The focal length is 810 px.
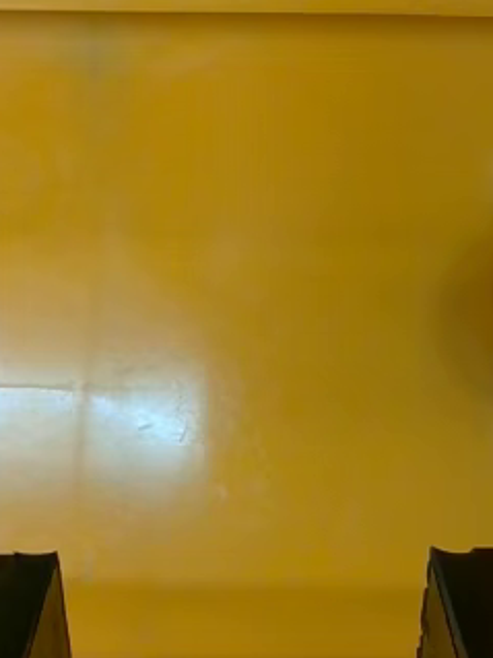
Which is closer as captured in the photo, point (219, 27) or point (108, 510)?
point (219, 27)

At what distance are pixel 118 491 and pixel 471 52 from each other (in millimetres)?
196

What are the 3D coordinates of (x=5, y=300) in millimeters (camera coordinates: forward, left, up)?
(267, 79, 10)

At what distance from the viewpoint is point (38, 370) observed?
281mm

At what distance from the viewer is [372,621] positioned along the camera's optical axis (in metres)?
0.343

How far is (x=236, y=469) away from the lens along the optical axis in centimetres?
30.3

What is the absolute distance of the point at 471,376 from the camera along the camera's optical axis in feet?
0.923

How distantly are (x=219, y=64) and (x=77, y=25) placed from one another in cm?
4.2

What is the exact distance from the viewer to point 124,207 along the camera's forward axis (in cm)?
24.9

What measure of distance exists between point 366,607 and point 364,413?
9.4cm

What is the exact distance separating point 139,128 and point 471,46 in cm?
10.0

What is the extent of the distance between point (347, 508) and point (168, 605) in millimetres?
84

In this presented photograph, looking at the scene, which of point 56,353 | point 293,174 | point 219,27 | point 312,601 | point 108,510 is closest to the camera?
point 219,27

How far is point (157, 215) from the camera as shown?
25.1cm

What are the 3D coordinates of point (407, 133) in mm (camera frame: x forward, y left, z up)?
(236, -48, 58)

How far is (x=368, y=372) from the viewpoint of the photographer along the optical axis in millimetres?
281

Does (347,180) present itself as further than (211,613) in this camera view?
No

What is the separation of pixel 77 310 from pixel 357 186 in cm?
10.0

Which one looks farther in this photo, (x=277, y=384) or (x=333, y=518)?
(x=333, y=518)

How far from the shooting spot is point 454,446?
29.7cm

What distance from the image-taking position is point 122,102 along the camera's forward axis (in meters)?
0.232

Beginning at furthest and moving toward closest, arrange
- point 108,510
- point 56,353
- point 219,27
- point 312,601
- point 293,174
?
point 312,601 → point 108,510 → point 56,353 → point 293,174 → point 219,27

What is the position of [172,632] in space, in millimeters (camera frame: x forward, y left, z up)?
(347, 30, -119)
